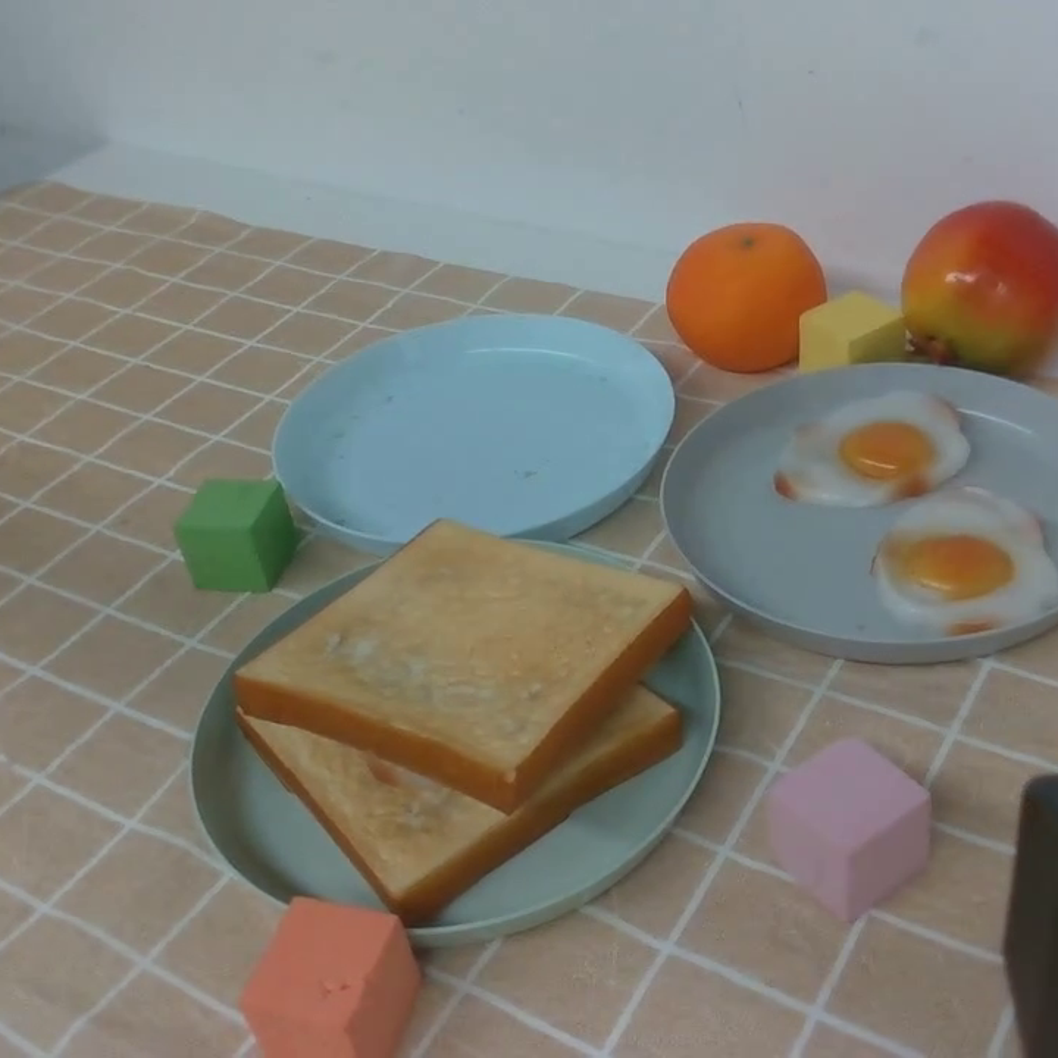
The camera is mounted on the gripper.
Query: Where is the fried egg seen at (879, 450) located with respect to the camera? Answer as x, y, z in mm, with axes x right, y down, z forward.
Result: [130, -44, 574]
